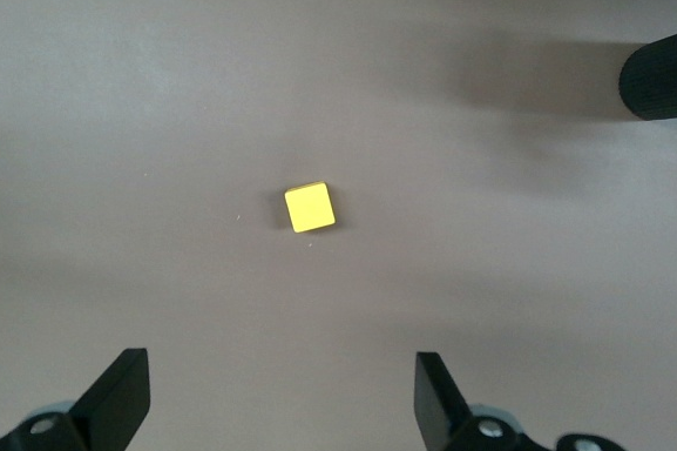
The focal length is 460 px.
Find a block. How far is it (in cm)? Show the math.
Location: (309, 204)
Edges: (304, 186), (315, 228)
Size in the image = √((315 - 304)² + (228 - 186)²) = 43 px
Physical size ≈ 5.2 cm
Depth = focal length · physical size / size in the image = 460 · 5.2 / 43 = 55.6 cm
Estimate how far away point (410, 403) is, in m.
0.611
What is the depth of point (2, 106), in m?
0.577
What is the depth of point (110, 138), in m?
0.580
